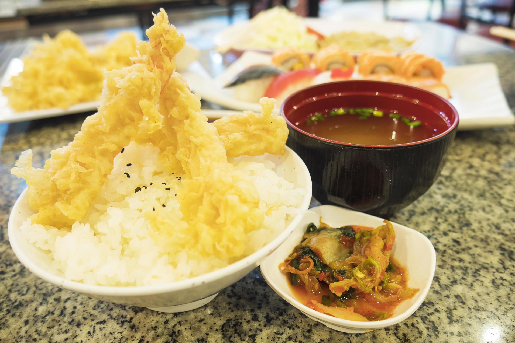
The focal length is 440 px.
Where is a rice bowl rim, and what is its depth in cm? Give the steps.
Location: (164, 286)
Endpoints: (34, 273), (297, 224)
Span in pixels = sqrt((297 - 34)^2 + (273 - 224)^2) = 268 px
Physical span: about 12.5 cm
Distance = focal length * physical span / span in pixels = 440 * 12.5 / 268 = 20.5 cm
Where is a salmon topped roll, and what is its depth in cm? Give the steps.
Location: (419, 66)
Endpoints: (397, 63), (443, 69)
Span in pixels = sqrt((443 - 397)^2 + (69 - 63)^2) = 46 px
Physical span: about 4.5 cm
Distance = focal length * physical span / span in pixels = 440 * 4.5 / 46 = 43.0 cm
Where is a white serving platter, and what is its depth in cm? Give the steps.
Location: (329, 30)
Endpoints: (215, 36), (417, 29)
Span in pixels = sqrt((417 - 215)^2 + (36 - 29)^2) = 202 px
Physical span: about 30.5 cm
Distance = focal length * physical span / span in pixels = 440 * 30.5 / 202 = 66.4 cm
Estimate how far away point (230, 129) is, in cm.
25.5
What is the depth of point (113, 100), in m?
0.236
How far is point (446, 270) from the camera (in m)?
0.261
